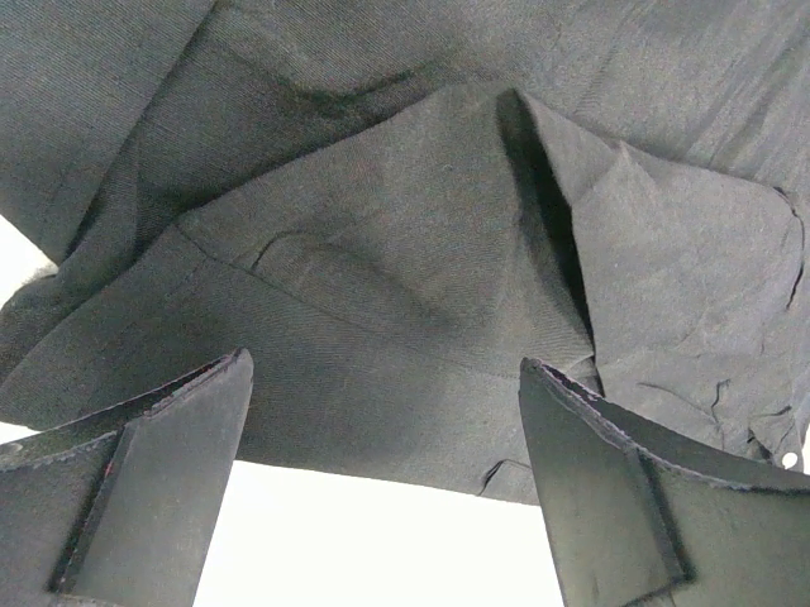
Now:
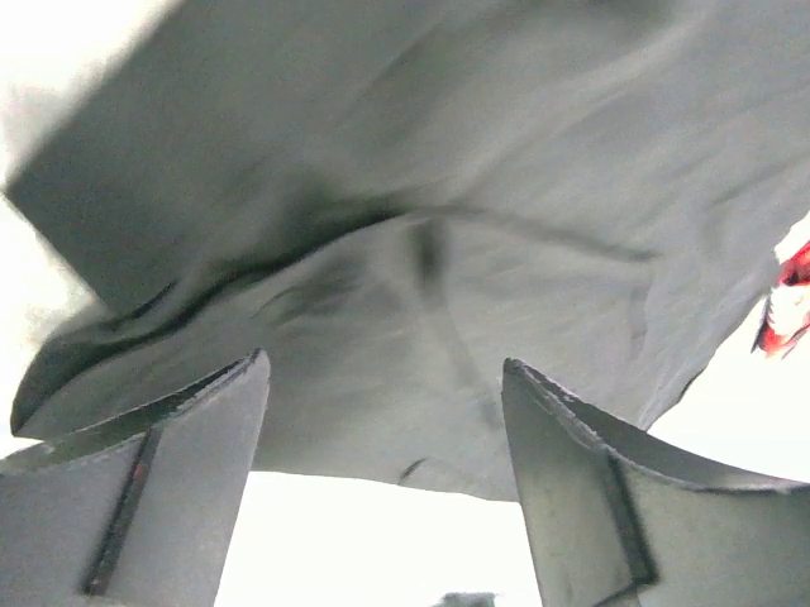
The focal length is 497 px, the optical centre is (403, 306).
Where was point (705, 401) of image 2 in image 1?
out of view
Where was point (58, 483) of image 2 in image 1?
on the gripper
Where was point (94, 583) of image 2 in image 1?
on the gripper
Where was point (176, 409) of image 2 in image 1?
on the gripper
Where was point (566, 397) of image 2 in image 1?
on the gripper
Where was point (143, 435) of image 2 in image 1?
on the gripper
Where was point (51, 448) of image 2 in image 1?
on the gripper
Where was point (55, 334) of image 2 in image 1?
out of view
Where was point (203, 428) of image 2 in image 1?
on the gripper
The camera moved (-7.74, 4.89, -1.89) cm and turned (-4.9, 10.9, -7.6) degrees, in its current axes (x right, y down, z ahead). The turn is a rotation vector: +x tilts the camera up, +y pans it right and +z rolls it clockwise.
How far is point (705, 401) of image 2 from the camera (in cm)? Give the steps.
Match in image 1: out of view, so can't triangulate
Depth ≈ 72.2 cm
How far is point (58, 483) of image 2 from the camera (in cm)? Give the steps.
Match in image 1: it moves with the camera, so can't triangulate
Depth ≈ 6.0 cm
